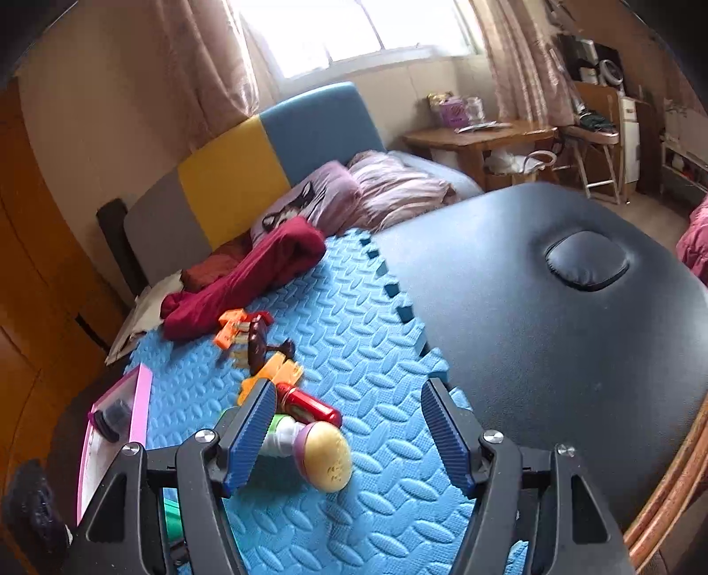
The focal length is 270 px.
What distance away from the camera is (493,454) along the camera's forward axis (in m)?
0.064

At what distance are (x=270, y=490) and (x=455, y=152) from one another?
0.982 metres

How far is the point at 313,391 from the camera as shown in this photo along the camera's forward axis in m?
0.250

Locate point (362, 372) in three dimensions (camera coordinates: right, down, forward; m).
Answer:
(0.014, 0.060, 0.248)

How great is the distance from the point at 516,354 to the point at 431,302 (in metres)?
0.115

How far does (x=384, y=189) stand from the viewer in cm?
57.3

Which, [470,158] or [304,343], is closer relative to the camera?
[304,343]

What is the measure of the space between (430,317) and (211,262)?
656mm

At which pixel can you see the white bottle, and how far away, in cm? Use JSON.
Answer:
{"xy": [283, 436], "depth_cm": 18.0}

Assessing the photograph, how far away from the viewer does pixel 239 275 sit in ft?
1.288

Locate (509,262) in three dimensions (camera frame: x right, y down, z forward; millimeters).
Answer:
(207, -58, 300)

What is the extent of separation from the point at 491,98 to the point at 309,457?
1.694 m

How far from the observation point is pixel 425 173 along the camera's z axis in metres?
0.566

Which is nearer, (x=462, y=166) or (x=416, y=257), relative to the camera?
(x=416, y=257)

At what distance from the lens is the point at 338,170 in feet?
2.218

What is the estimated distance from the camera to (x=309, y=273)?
414mm

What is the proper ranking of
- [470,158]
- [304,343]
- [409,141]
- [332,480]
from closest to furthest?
[332,480]
[304,343]
[470,158]
[409,141]

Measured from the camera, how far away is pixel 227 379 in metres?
0.302
